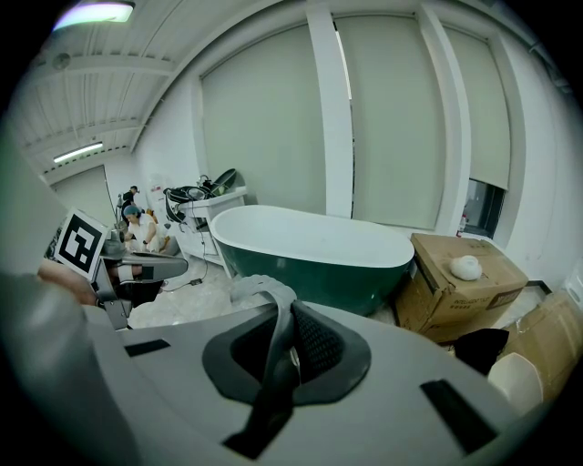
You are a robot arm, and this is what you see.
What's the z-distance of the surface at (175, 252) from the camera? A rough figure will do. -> Approx. 68 inches.
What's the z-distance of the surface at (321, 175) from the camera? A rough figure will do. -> Approx. 45 inches.
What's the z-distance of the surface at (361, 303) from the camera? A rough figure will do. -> Approx. 26 inches.
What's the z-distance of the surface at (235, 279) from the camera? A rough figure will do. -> Approx. 49 inches.
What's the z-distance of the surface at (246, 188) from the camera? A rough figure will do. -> Approx. 52 inches.
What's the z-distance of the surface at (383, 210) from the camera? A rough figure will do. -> Approx. 41 inches.
